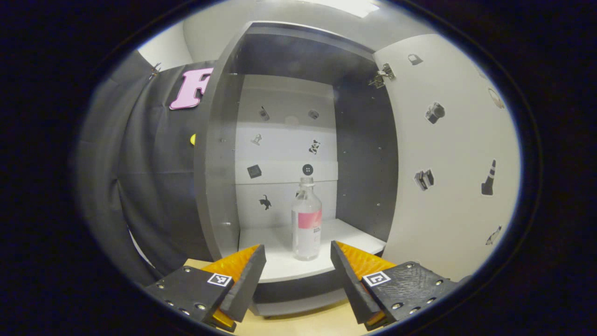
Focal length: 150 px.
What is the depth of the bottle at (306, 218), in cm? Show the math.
Actual size ≈ 5.9 cm
Edge pixels: (291, 218), (321, 218)
Apparent size = 321 − 291 = 30 px
Depth = focal length × actual size ÷ apparent size = 150 × 5.9 ÷ 30 = 29.5 cm
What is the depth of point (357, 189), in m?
0.442
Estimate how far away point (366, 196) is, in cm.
40.1
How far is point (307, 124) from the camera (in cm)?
52.2
